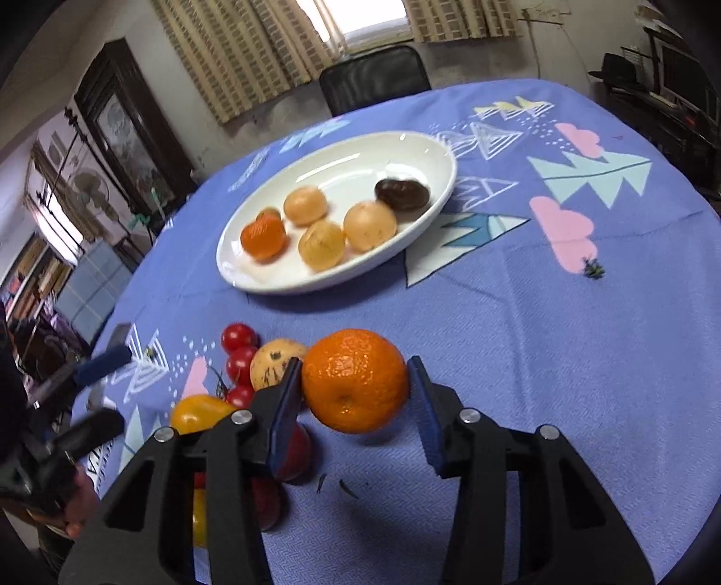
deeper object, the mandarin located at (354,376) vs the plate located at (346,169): plate
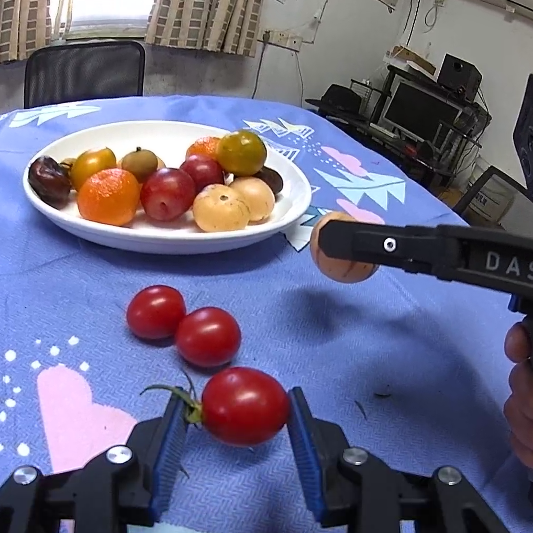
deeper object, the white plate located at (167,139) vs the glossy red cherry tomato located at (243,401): white plate
